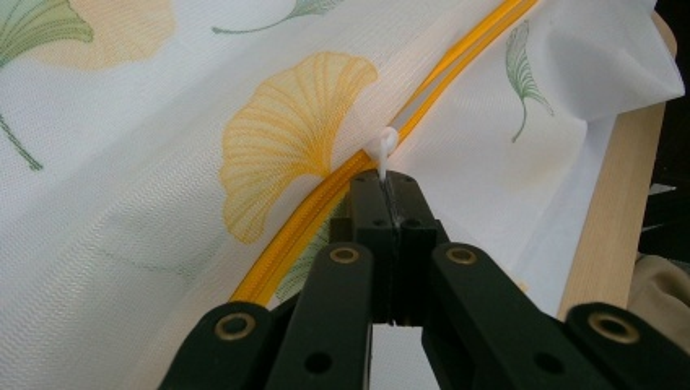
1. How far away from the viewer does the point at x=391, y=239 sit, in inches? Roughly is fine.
3
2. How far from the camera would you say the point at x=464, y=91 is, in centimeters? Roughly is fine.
17
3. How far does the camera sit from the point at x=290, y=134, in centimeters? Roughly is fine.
11
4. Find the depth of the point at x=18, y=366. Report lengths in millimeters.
78
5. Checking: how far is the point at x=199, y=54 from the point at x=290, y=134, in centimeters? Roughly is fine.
6
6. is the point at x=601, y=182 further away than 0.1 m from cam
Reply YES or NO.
YES.
